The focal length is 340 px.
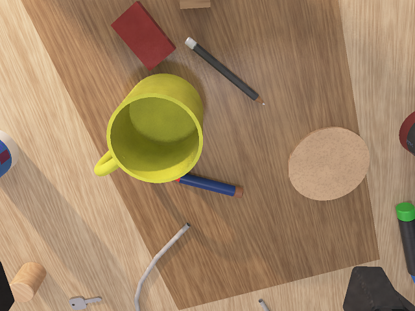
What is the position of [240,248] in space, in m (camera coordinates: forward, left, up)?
(0.416, -0.041, -0.113)

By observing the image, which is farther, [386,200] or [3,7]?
[386,200]

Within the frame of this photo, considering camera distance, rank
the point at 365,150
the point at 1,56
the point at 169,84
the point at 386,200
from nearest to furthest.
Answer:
1. the point at 169,84
2. the point at 1,56
3. the point at 365,150
4. the point at 386,200

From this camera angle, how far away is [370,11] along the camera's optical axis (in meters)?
0.31

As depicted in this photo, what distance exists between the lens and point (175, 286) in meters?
0.44

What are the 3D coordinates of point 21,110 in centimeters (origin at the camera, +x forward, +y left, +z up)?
(34.4, 18.7, 4.5)

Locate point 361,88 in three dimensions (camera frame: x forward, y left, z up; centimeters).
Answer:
(33.7, -15.2, 6.6)

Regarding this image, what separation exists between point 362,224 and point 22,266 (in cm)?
41.3

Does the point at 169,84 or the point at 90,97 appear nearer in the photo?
the point at 169,84

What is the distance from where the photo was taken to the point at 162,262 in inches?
16.68

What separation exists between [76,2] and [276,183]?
266 mm

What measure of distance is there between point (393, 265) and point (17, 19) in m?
0.50

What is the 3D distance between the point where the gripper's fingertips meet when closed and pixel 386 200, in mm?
359

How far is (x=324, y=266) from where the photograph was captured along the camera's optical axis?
1.405 ft

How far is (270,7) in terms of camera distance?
306 millimetres

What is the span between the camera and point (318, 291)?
446 millimetres

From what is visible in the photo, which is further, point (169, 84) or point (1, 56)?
point (1, 56)

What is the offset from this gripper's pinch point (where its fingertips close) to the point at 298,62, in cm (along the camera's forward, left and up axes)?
(22.5, -9.6, 12.7)

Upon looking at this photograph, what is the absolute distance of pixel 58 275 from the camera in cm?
43.1

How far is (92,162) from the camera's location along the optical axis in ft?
1.21

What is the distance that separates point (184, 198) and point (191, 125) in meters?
0.09

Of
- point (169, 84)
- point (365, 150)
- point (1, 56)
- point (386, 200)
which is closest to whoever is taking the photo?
point (169, 84)

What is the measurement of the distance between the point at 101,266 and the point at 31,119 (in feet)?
0.65

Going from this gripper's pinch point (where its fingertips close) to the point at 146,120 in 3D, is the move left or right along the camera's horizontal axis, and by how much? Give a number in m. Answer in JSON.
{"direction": "left", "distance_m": 0.052}

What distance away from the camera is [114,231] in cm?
40.5

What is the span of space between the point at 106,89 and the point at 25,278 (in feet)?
0.80
